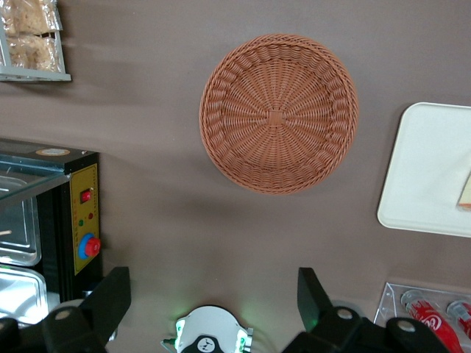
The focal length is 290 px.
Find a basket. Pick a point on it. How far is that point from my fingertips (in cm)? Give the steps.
Where the fingertips would meet: pixel (216, 271), depth ≈ 16.3 cm
Basket: pixel (278, 108), depth ≈ 56.5 cm
Ahead = object depth − fingertip depth = 56.5 − 16.3 = 40.2 cm
Right of the fingertips ≈ 9.3 cm
Down from the fingertips ≈ -19.5 cm
Straight-line distance = √(ahead² + right² + down²) = √(40.2² + 9.3² + (-19.5)²) = 45.6 cm
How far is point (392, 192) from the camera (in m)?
0.602
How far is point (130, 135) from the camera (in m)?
0.620
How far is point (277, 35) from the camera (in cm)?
48.6
